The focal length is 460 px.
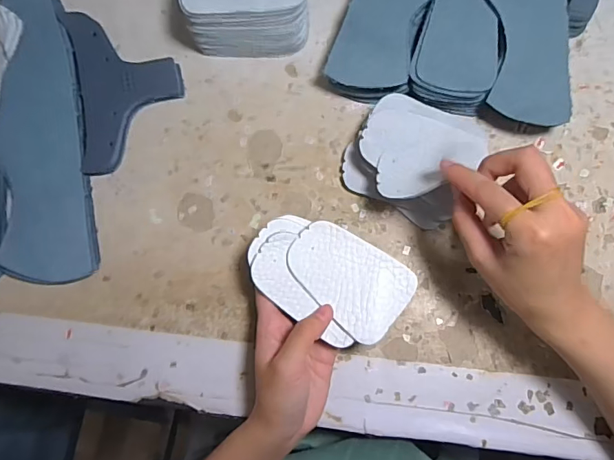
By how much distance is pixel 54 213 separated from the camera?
40.8 cm

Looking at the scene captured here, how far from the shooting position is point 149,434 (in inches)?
47.07

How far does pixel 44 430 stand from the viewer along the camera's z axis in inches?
25.85

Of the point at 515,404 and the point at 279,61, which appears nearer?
the point at 515,404

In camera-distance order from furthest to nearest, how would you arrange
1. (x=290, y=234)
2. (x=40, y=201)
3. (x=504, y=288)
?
(x=40, y=201)
(x=290, y=234)
(x=504, y=288)

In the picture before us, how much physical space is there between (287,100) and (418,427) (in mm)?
300

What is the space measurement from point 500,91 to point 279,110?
7.31 inches

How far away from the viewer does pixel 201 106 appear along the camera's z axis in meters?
0.429

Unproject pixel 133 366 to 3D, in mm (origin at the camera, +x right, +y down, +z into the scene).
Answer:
(-139, 112, 381)

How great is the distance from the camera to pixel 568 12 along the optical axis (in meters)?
0.388

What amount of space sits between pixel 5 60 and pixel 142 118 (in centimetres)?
11.4

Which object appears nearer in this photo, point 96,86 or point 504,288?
point 504,288

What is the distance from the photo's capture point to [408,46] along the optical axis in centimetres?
39.2

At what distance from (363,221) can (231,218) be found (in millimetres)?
112

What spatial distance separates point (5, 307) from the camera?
40.6cm

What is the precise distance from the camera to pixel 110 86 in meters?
0.429

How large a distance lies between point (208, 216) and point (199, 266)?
43 millimetres

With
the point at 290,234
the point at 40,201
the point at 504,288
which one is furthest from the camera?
the point at 40,201

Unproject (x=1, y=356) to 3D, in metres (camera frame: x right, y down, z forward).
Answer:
(-0.246, 0.105, 0.393)

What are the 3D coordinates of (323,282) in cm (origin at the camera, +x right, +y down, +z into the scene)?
(1.3, 4.0, 33.9)

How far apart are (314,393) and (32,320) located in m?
0.242

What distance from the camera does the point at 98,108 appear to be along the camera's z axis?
425 mm
